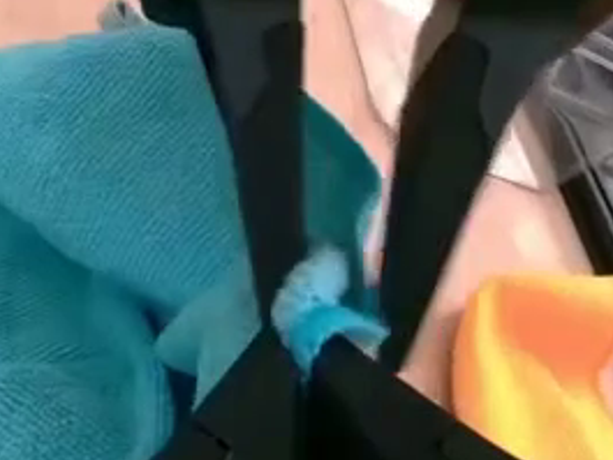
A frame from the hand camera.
Of the spot at (79,72) and the spot at (593,269), the one sitting further away is the spot at (593,269).
The depth of the spot at (348,442) is 77 mm.
Along the camera's viewing axis, the spot at (496,52) is 116 mm out.
Measured in 3D, the distance from the spot at (348,442) to the spot at (345,40) is 389 mm.
The scene depth at the spot at (345,40) is 443 mm.
The distance between the lens and the spot at (394,102) is 430 mm.
